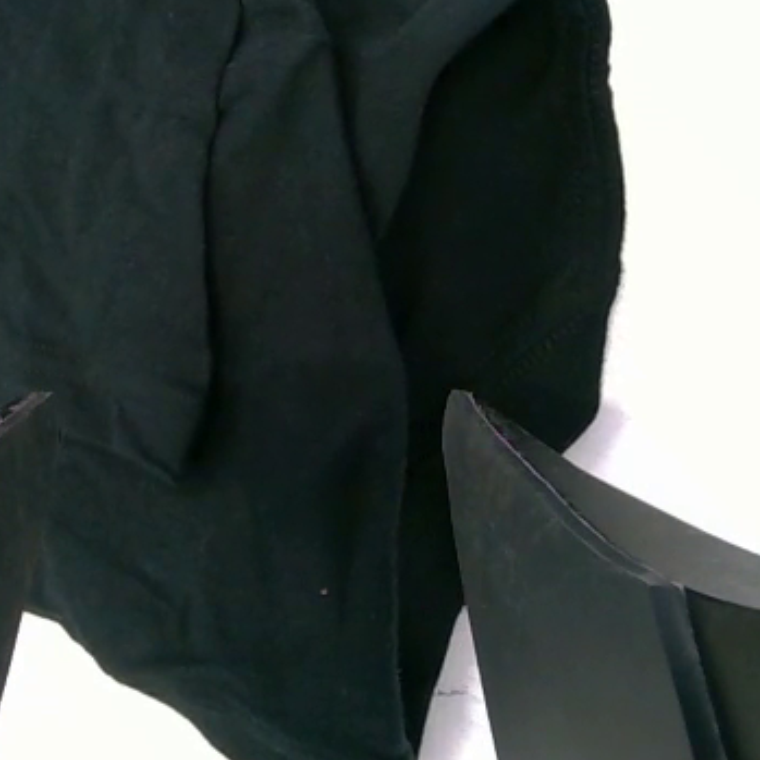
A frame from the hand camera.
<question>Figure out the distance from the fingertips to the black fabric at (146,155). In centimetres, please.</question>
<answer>7.5 centimeters</answer>
